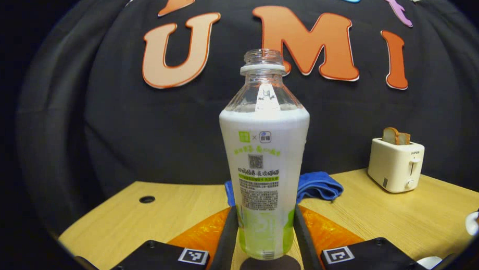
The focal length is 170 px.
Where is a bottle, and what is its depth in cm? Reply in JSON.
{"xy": [264, 117], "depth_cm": 8.7}
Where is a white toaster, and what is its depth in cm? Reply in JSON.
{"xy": [396, 159], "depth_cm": 36.3}
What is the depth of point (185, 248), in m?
0.070
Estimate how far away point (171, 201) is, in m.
0.393
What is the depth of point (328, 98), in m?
0.484
